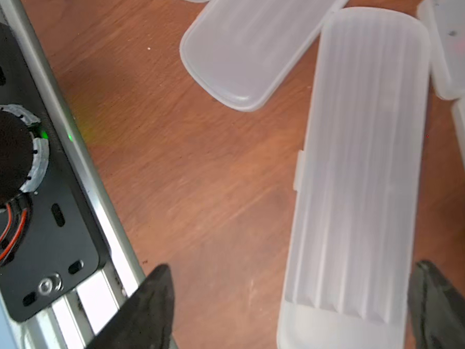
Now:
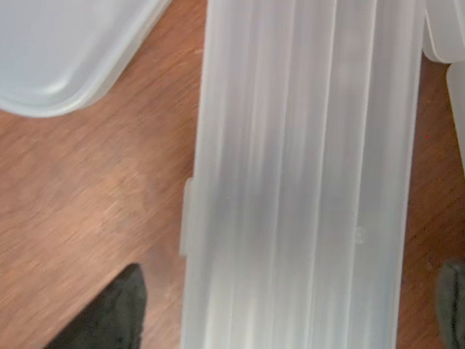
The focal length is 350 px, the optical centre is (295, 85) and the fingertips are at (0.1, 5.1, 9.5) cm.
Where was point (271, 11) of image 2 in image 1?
[347, 65]
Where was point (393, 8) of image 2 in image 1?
[408, 66]
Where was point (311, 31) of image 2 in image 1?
[366, 75]
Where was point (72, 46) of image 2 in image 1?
[254, 80]
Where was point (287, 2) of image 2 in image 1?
[354, 61]
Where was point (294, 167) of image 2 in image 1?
[354, 150]
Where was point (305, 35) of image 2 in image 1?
[363, 77]
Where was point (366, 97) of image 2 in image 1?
[396, 115]
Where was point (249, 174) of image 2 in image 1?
[330, 153]
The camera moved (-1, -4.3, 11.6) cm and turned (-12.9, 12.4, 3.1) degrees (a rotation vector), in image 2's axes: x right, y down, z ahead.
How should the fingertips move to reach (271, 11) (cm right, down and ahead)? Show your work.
In image 1: (347, 65)
Lens distortion: small
Without the rotation = (347, 65) rotated by (12.9, -12.4, -3.1) degrees = (268, -17)
Shift in y = -17 - 11 = -28 px
Pixels from centre = -17 - 85 = -102 px
Depth = (focal length * move down - pixels from centre * move ahead) / shift = (350 * (-4.3) - (-102) * 11.6) / (-28) = (-1505 - (-1183.2)) / (-28) = -321.8 / (-28) = 11.5 cm
Right of the camera = (x - centre x) * depth / focal length = (271 - 295) * 11.5 / 350 = -0.8 cm
Down from the camera = (y - centre y) * depth / focal length = (11 - 85) * 11.5 / 350 = -2.4 cm
Offset = (right, down, depth) - fingertips = (-0.8, -2.4, 11.5) - (0.1, 5.1, 9.5) = (-0.9, -7.5, 2.0) cm
Between the fingers? no
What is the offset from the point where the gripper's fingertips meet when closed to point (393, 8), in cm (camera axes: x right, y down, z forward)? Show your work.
In image 1: (408, 66)
Lens distortion: small
Without the rotation = (408, 66) rotated by (12.9, -12.4, -3.1) degrees = (328, -17)
Shift in x = 328 - 393 = -65 px
Pixels from centre = 328 - 295 = 33 px
Depth = (focal length * move right - pixels from centre * move ahead) / shift = (350 * (-1) - 33 * 11.6) / (-65) = (-350 - 382.8) / (-65) = -732.8 / (-65) = 11.3 cm
Right of the camera: about 3.2 cm
Down from the camera: about -2.3 cm
Offset = (right, down, depth) - fingertips = (3.2, -2.3, 11.3) - (0.1, 5.1, 9.5) = (3.1, -7.4, 1.8) cm
Between the fingers? no
